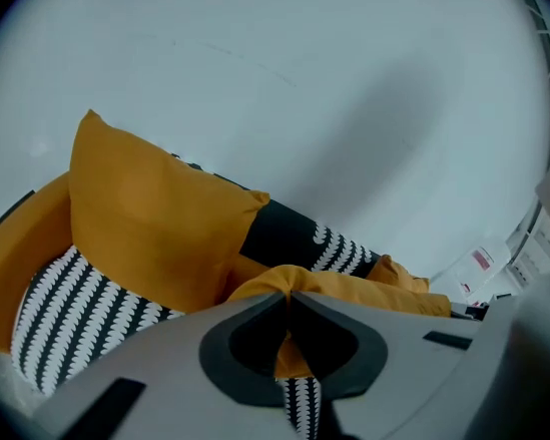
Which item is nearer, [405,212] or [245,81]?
[245,81]

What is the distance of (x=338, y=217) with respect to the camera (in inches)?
19.48

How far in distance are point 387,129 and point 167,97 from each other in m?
0.578

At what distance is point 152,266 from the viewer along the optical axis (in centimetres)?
25.9

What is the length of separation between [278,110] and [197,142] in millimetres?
220

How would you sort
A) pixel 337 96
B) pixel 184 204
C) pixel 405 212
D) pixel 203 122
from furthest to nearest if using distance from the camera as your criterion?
pixel 405 212
pixel 203 122
pixel 337 96
pixel 184 204

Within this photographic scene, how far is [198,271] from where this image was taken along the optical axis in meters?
0.284

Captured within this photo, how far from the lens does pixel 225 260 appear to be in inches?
12.13

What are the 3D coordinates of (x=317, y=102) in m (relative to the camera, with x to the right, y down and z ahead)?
(0.095, -0.277, 0.294)

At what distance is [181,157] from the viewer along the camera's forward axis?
1.223ft

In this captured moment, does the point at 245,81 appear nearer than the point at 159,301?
Yes

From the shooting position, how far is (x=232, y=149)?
0.366 m

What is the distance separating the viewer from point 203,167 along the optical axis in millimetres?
395

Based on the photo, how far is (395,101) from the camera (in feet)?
0.861

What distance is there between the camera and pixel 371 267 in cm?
55.9

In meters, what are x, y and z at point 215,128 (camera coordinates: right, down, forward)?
(-0.150, -0.226, 0.332)

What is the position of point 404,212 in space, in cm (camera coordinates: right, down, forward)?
(50.3, -2.6, 47.4)

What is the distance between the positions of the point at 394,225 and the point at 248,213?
578 mm

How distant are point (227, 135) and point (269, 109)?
121mm

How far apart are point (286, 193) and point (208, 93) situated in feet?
1.093

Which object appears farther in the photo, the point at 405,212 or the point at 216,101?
the point at 405,212

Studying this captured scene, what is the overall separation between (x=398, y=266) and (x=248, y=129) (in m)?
0.661

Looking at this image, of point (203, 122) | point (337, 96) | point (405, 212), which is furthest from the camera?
point (405, 212)
